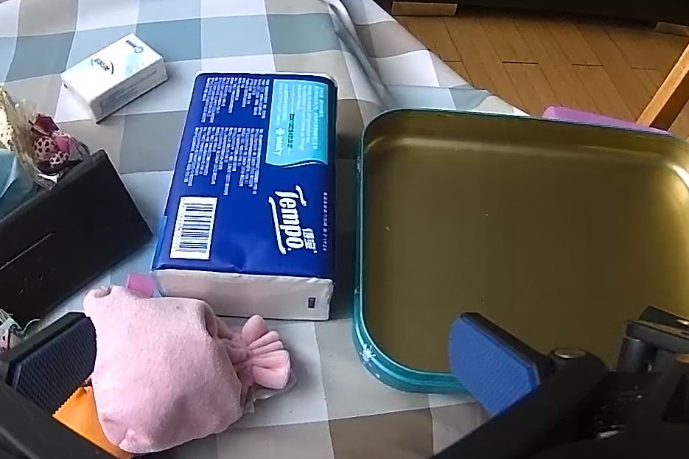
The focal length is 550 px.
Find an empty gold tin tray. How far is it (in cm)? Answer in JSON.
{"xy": [544, 226], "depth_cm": 36.8}
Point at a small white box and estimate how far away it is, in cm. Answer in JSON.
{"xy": [115, 75], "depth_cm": 42.6}
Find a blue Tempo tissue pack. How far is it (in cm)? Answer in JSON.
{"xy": [257, 182], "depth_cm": 31.7}
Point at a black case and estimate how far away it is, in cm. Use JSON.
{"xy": [29, 248], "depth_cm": 31.3}
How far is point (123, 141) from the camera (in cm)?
41.9
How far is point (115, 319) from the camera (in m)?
0.264
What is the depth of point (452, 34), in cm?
115.0
